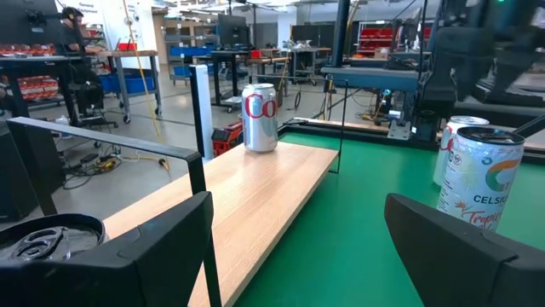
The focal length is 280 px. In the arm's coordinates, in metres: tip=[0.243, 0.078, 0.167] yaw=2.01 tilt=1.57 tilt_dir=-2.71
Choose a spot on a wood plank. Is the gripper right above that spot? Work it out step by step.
Wood plank: pixel (248, 192)
Where the gripper would land: below the picture
Offset right in the picture ≈ -0.047 m
Offset up in the picture ≈ 0.257 m
Picture right, in the arm's axes = (cos(yaw), sin(yaw)) = (cos(2.01), sin(2.01)) = (-0.425, 0.905)
Picture up, in the arm's axes = (-sin(yaw), cos(yaw)) = (-0.905, -0.425)
Move = offset right * picture right + offset up * picture up = -0.047 * (-0.425, 0.905) + 0.257 * (-0.905, -0.425) = (-0.213, -0.152) m
Goal = tip + move = (0.243, 0.078) + (-0.213, -0.152) = (0.030, -0.074) m
Length of the move = sqrt((-0.213)^2 + (-0.152)^2) = 0.262 m
Lined up (within 0.02 m)? 0.262 >= 0.02, so no
